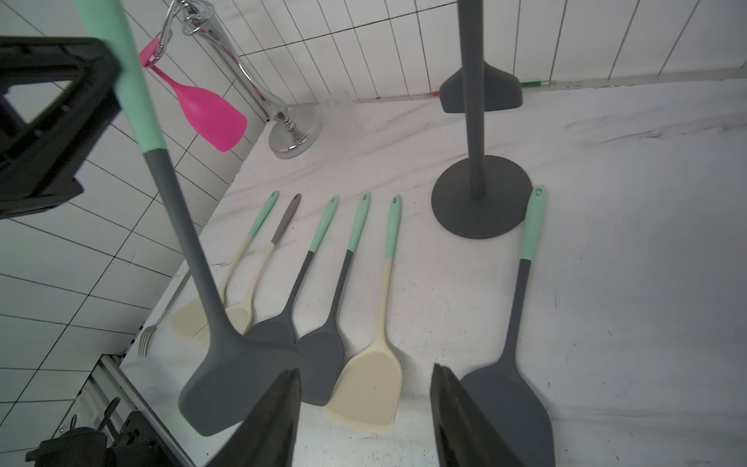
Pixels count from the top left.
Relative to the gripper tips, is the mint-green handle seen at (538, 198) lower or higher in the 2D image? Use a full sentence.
In the 2D image, the mint-green handle seen at (538, 198) appears higher than the gripper tips.
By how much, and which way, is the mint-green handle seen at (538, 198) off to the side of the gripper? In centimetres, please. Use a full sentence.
To line the gripper up with the mint-green handle seen at (538, 198), it needs to move 23.8 centimetres right.
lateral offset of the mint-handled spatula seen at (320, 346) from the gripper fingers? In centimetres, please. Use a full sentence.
Centering the tool tip on the mint-handled spatula seen at (320, 346) calls for a sideways translation of 6.5 centimetres left.
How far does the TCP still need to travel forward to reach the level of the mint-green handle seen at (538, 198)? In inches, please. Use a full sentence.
In the pointing direction, the distance still to close between the jaws and the mint-green handle seen at (538, 198) is 11.0 inches.
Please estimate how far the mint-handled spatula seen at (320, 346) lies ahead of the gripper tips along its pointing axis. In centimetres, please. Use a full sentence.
Ignoring sideways offset, the mint-handled spatula seen at (320, 346) is ahead of the fingertips along the tool axis by 21.0 centimetres.
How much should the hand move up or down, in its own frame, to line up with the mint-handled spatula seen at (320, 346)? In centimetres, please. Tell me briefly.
Move 22.0 centimetres down.
